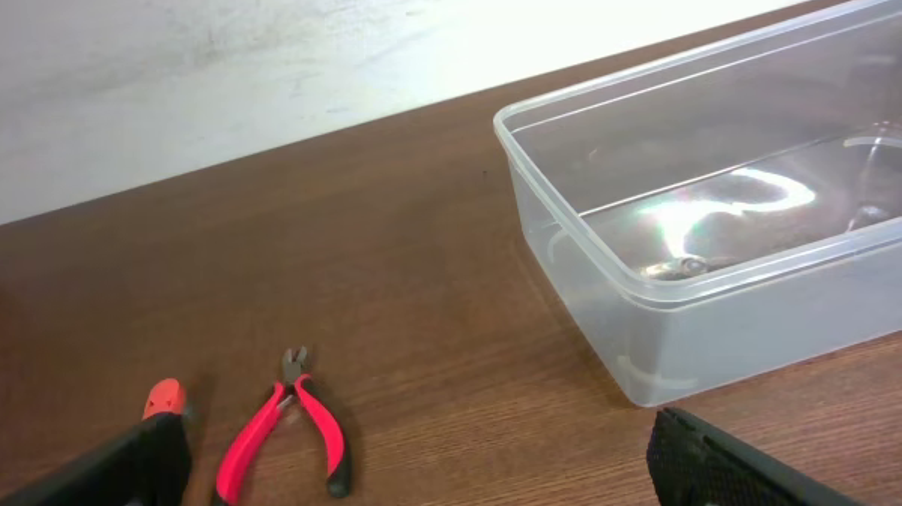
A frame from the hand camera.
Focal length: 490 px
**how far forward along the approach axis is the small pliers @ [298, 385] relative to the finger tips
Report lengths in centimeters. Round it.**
16

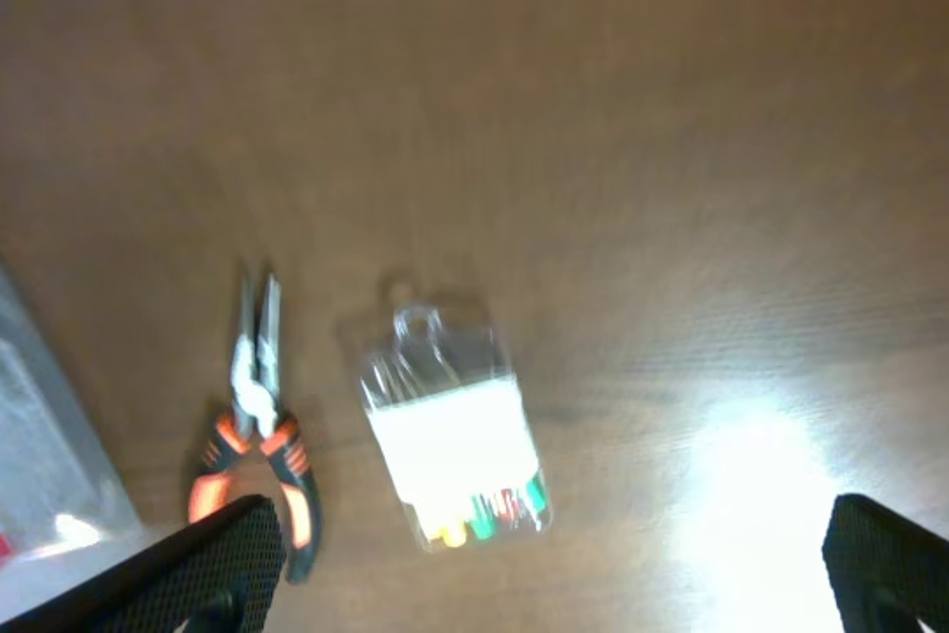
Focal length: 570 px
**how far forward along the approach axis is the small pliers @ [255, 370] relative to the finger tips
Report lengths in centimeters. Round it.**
16

